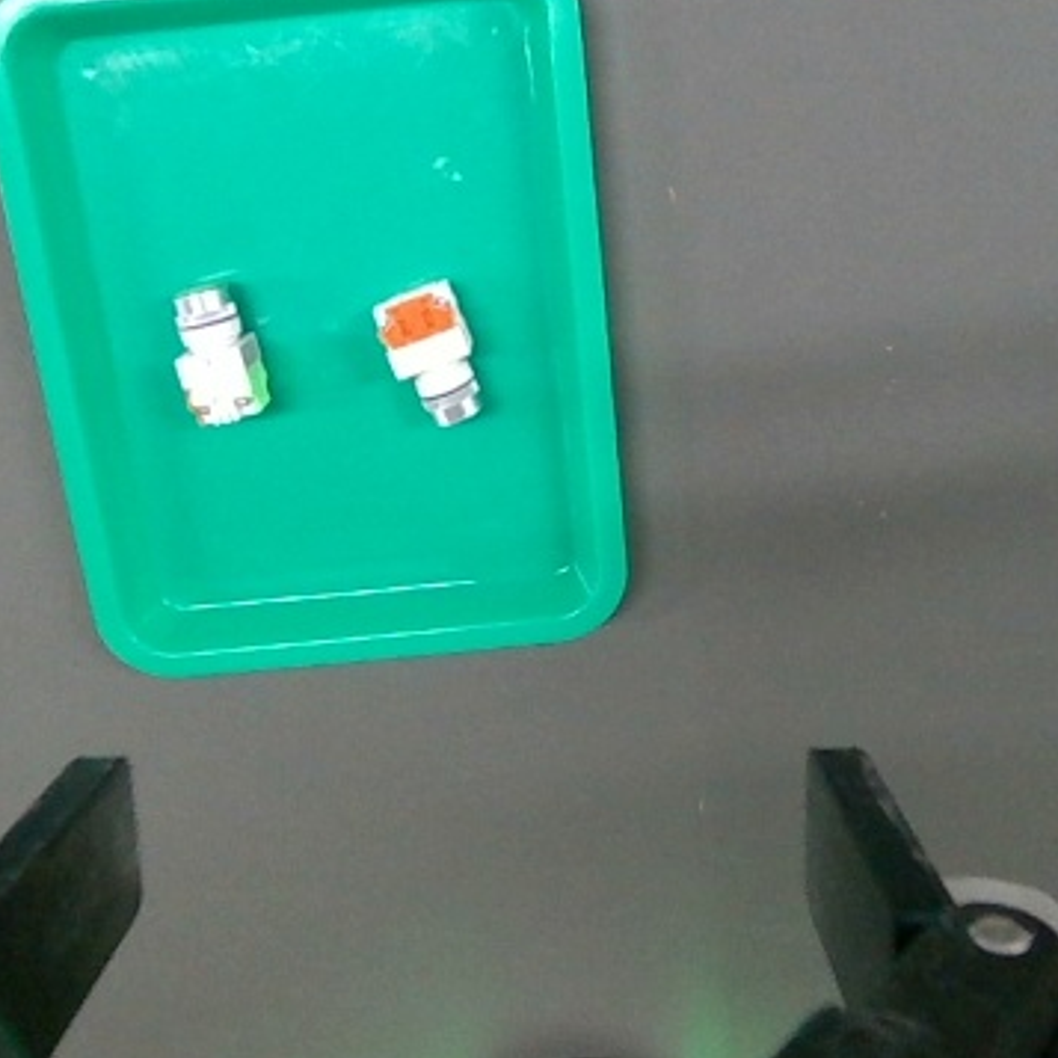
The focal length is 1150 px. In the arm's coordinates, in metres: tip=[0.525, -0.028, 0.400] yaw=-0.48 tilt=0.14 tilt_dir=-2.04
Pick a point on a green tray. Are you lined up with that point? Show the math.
Green tray: at (324, 131)
Spot straight below the gripper: (524, 337)
Error right in the image ≈ -0.090 m
Error up in the image ≈ 0.099 m
Image right, in the arm's axes = (cos(yaw), sin(yaw)) = (cos(-0.48), sin(-0.48)) = (0.887, -0.462)
Image up, in the arm's axes = (-sin(yaw), cos(yaw)) = (0.462, 0.887)
Move = error right * image right + error up * image up = -0.090 * (0.887, -0.462) + 0.099 * (0.462, 0.887) = (-0.034, 0.129) m
New position = tip + move = (0.525, -0.028) + (-0.034, 0.129) = (0.491, 0.101) m
Distance to move = sqrt((-0.034)^2 + 0.129^2) = 0.133 m
Lined up (within 0.02 m)? 0.133 >= 0.02, so no
